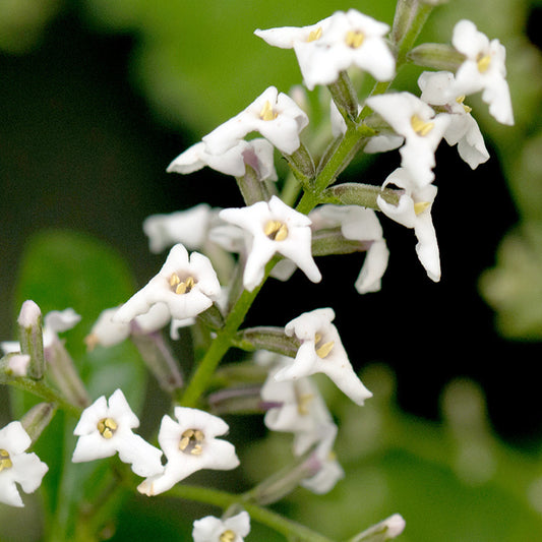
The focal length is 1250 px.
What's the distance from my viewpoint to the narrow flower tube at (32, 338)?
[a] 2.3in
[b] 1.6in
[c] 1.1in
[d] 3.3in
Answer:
[d] 3.3in
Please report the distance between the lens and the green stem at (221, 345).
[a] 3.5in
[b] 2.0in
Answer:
[a] 3.5in
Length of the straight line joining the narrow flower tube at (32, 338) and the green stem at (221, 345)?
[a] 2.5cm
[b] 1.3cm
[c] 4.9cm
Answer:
[b] 1.3cm
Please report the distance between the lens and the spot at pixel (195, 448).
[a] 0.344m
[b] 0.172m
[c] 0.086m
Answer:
[c] 0.086m
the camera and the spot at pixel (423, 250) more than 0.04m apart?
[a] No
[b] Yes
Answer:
[b] Yes
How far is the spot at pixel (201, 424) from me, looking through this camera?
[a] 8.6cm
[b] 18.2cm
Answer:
[a] 8.6cm
